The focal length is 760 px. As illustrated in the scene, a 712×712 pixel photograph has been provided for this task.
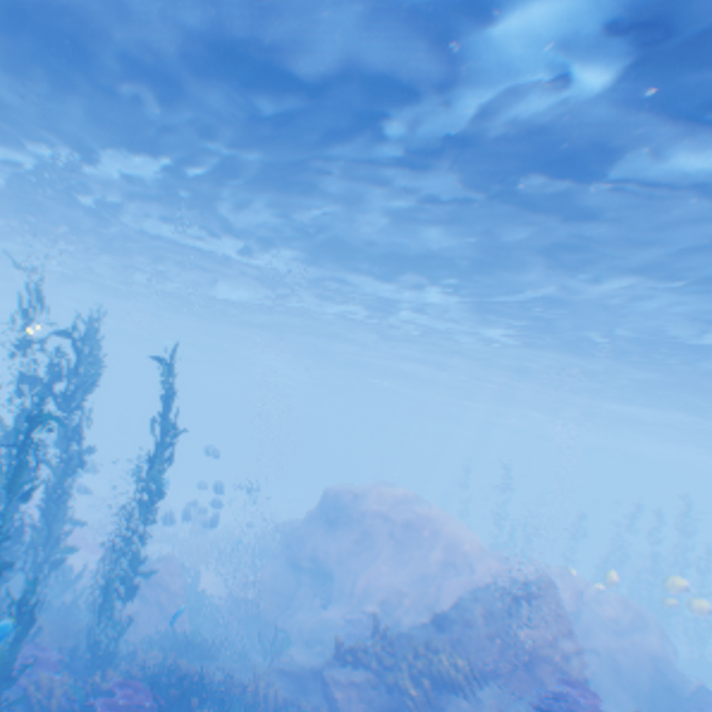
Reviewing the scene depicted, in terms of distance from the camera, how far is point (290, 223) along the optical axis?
77.4ft

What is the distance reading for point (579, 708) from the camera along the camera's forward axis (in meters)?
12.2

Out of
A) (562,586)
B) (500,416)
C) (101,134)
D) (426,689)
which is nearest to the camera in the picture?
(426,689)

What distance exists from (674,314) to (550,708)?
1610 centimetres

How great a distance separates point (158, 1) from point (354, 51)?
3341mm

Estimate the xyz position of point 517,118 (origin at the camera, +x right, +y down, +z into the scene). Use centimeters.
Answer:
(272, -419, 1463)

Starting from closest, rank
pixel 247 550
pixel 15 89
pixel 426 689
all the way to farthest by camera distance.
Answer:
pixel 426 689, pixel 15 89, pixel 247 550

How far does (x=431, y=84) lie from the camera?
13925 millimetres

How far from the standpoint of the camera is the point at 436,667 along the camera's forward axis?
14.0 meters

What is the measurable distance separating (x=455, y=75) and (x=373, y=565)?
15.2m

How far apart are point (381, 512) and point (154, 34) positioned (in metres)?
16.0

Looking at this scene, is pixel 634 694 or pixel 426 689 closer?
pixel 426 689

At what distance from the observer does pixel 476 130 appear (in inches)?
604

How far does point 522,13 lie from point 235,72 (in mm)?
5556

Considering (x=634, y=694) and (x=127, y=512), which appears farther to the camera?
(x=634, y=694)

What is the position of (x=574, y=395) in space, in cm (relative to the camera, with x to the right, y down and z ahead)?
(1203, 243, 4640)

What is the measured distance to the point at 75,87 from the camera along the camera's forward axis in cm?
1649

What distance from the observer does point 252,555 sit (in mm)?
31822

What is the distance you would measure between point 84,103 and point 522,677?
15.4m

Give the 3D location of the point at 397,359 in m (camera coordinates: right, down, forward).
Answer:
(2.12, 0.35, 47.13)

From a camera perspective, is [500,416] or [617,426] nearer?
[617,426]

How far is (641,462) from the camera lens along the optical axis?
81768mm

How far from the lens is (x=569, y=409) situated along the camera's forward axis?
174 feet
